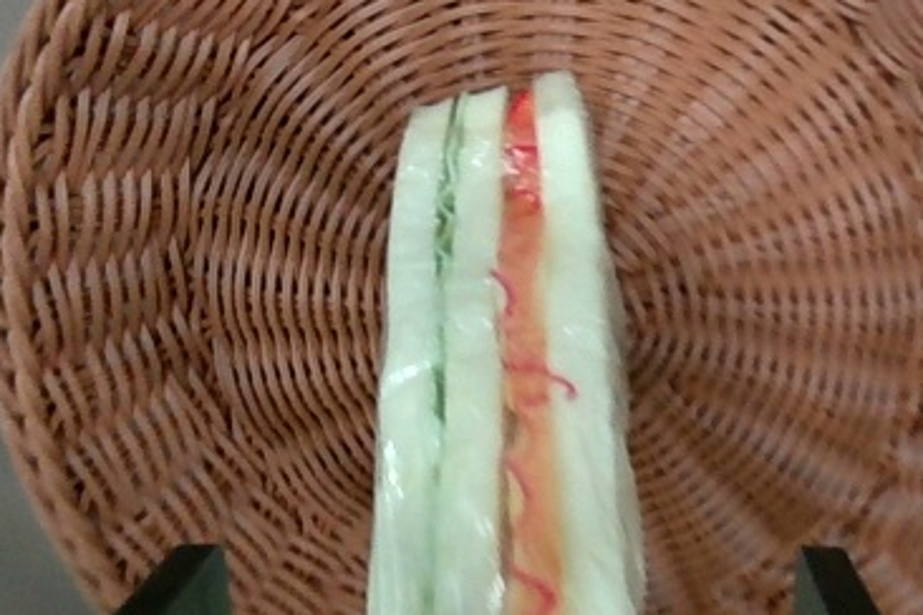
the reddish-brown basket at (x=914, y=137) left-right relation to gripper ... right
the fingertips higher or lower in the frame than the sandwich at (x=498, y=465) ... lower
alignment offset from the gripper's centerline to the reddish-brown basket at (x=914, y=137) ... right by 0.101m, up by 0.065m
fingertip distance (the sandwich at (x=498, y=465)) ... 0.036m
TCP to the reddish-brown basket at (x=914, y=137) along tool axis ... 0.117m
